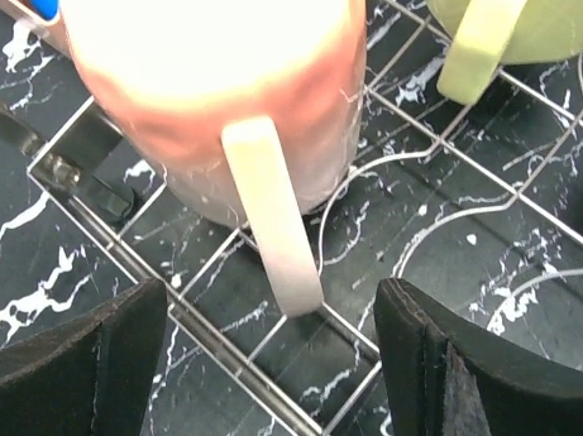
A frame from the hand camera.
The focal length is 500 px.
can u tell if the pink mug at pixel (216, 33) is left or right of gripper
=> Left.
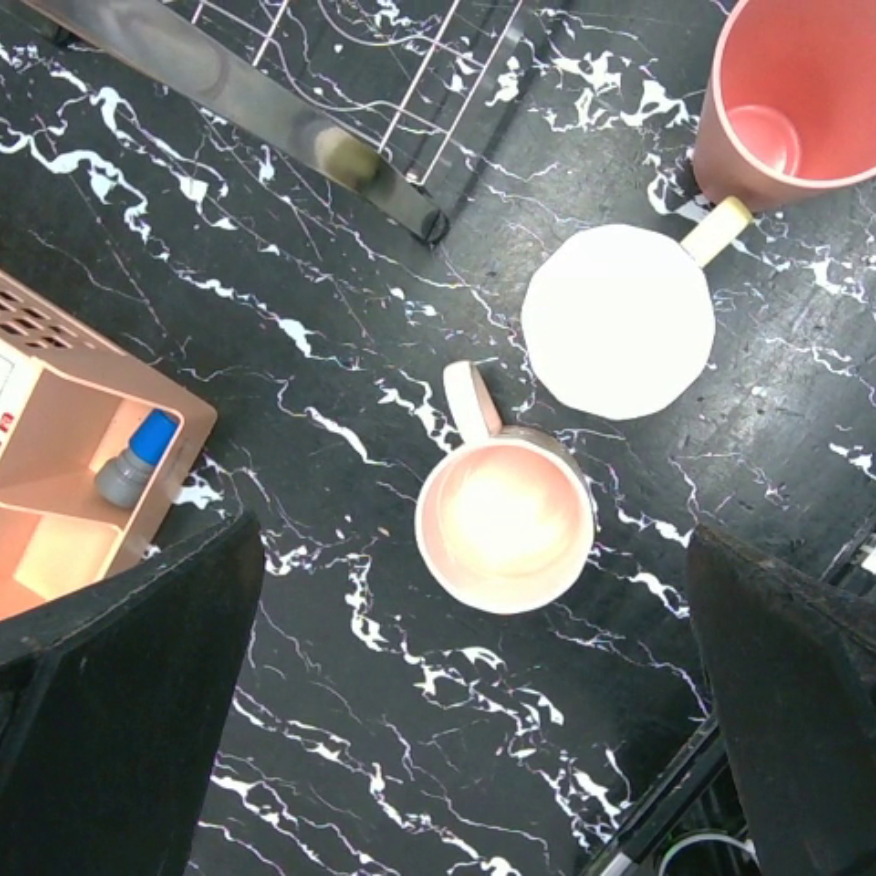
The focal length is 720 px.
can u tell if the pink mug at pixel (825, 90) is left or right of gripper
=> Right.
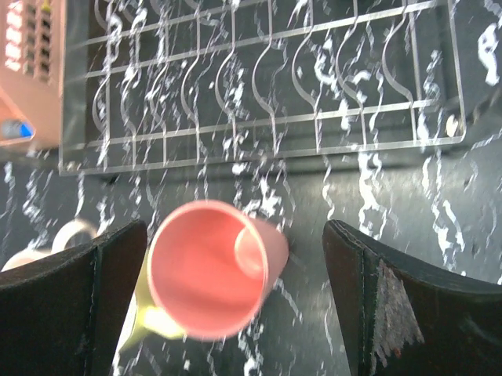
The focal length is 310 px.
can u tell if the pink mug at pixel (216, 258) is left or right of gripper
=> Left.
